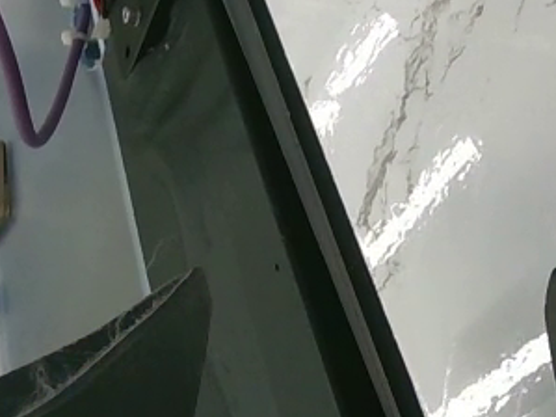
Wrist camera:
By my estimate, the surface at x=423, y=161 is 187mm from the camera.
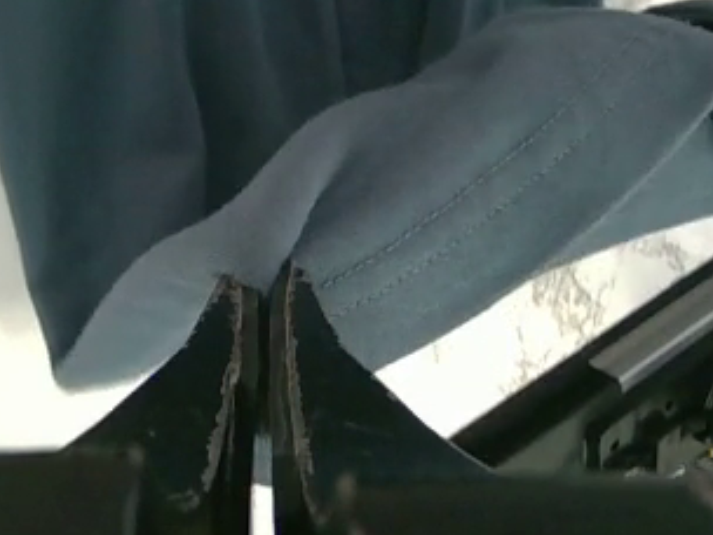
By my estimate, the surface at x=299, y=252 is 151mm from the camera.
